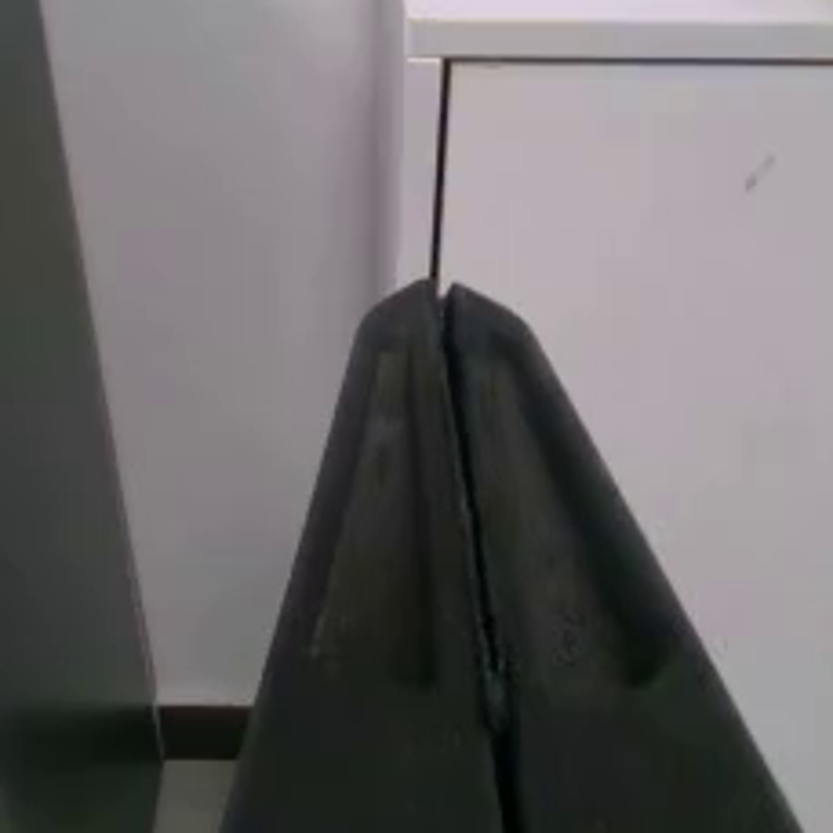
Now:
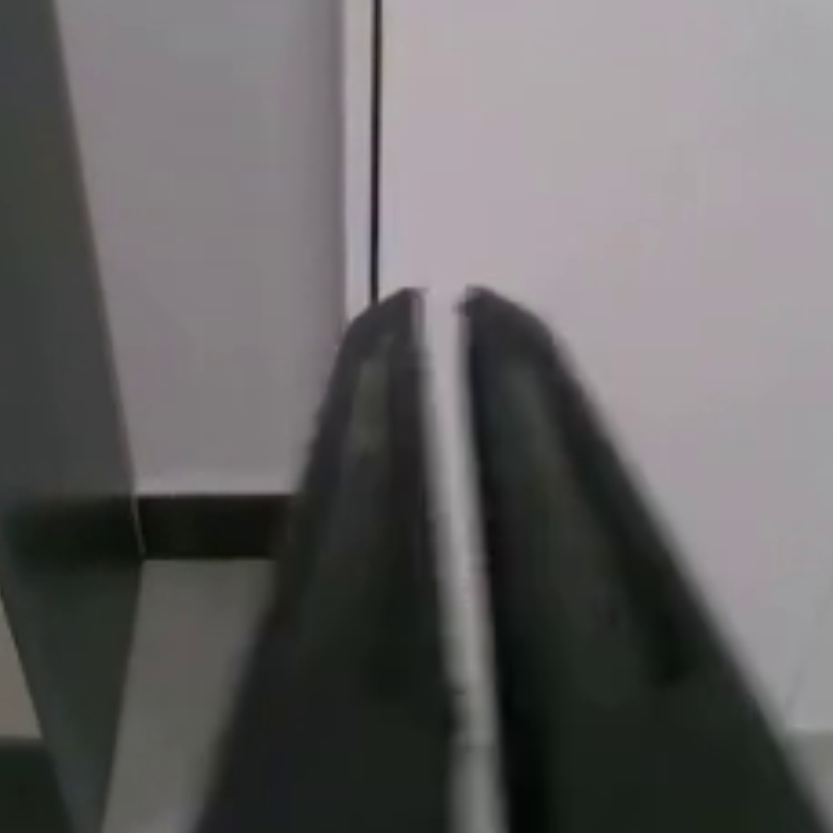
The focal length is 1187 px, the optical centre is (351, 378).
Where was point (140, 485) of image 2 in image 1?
[162, 695]
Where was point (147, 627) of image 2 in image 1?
[167, 824]
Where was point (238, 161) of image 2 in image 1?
[268, 412]
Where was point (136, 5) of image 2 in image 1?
[166, 276]
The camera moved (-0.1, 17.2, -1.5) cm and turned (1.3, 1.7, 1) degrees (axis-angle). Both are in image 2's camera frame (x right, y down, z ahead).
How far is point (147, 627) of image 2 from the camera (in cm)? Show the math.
Match in image 1: (167, 824)
Lens distortion: small
Corrected for the turn = (167, 824) rotated by (-1.3, -1.7, -1) degrees = (137, 861)
Parallax in y = 861 - 627 = 234 px
Pixels from centre = 861 - 378 = 483 px
Depth = (focal length * move down - pixels from centre * move ahead) / parallax = (1187 * 17.2 - 483 * (-1.5)) / 234 = (20416.4 - (-724.5)) / 234 = 21140.9 / 234 = 90.3 cm
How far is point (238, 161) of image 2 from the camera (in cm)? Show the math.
Match in image 1: (268, 412)
Lens distortion: small
Corrected for the turn = (268, 412) rotated by (-1.3, -1.7, -1) degrees = (233, 441)
Parallax in y = 441 - 161 = 280 px
Pixels from centre = 441 - 378 = 63 px
Depth = (focal length * move down - pixels from centre * move ahead) / parallax = (1187 * 17.2 - 63 * (-1.5)) / 280 = (20416.4 - (-94.5)) / 280 = 20510.9 / 280 = 73.3 cm
